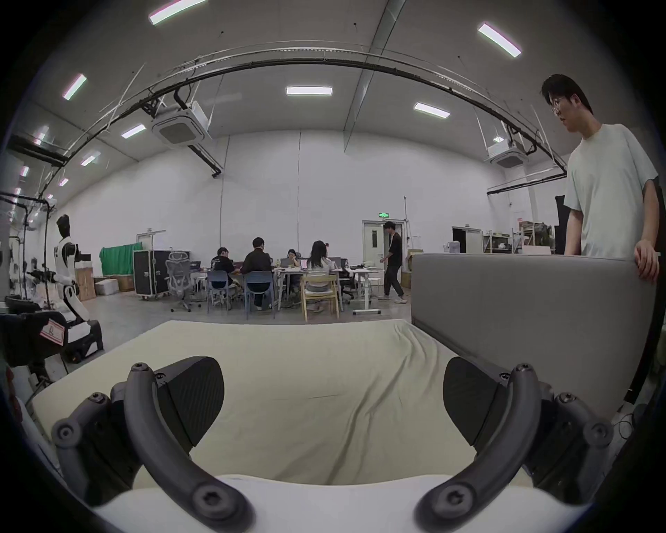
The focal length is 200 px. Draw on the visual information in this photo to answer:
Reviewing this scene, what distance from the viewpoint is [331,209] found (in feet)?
20.019

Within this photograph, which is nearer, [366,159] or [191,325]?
[191,325]

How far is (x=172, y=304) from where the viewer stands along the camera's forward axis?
11.661 ft

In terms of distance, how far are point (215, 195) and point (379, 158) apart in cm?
582.2

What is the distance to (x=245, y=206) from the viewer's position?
5.733 meters

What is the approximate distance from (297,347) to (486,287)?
3.273ft

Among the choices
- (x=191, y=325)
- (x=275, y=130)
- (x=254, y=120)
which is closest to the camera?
(x=191, y=325)

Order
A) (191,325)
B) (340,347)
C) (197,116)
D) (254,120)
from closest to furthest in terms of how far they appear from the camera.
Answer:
(340,347)
(191,325)
(197,116)
(254,120)

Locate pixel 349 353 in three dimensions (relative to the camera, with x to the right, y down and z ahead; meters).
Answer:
(0.085, 0.448, 0.965)

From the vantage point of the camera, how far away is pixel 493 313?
2.054 ft

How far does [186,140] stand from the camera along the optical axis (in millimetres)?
2588

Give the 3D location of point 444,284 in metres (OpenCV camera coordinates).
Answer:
(0.630, 0.098, 1.003)

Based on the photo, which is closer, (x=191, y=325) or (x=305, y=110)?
(x=191, y=325)

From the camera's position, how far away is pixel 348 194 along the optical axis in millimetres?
6151

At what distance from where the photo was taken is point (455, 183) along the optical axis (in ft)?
22.087

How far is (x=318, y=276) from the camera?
2.952 m

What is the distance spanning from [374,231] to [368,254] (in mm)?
789

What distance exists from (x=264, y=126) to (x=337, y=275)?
5.893 meters

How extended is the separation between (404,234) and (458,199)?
3150 millimetres

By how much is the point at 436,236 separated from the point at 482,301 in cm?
691.7

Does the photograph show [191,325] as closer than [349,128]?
Yes

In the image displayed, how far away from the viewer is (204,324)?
1314 millimetres

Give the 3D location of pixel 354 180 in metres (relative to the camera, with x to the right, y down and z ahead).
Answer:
(0.726, -2.860, 6.159)
